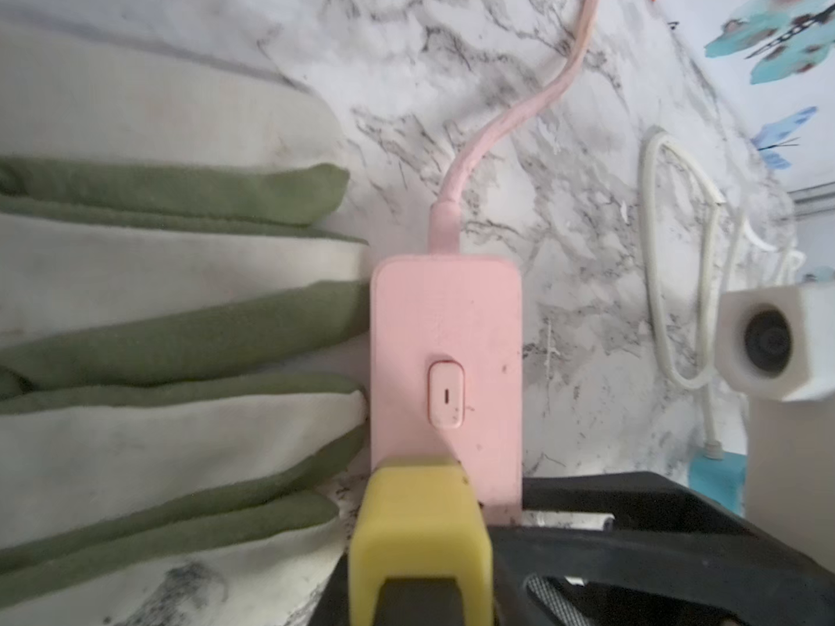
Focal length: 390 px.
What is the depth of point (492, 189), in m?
0.172
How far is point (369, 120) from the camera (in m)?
0.134
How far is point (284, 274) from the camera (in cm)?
10.5
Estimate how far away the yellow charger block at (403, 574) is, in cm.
6.5
